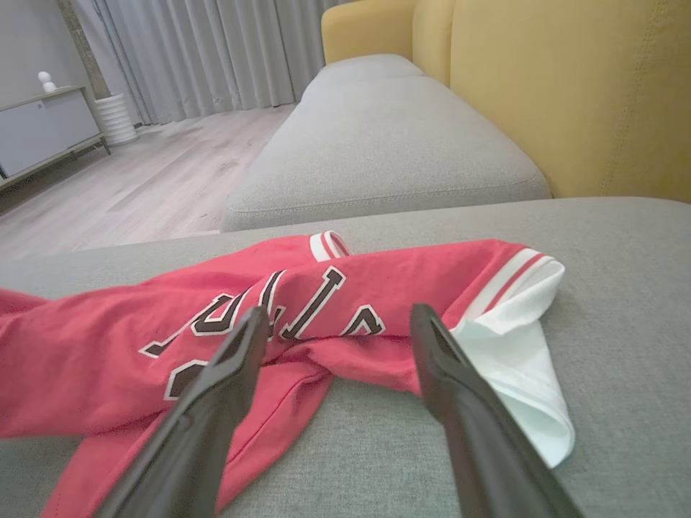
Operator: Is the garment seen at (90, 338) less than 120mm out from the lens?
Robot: no
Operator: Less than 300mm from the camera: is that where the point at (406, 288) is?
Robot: yes
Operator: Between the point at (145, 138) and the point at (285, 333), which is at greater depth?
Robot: the point at (145, 138)
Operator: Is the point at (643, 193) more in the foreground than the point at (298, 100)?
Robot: yes
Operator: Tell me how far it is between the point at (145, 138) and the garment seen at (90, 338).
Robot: 3498mm
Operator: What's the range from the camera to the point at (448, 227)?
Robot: 374mm
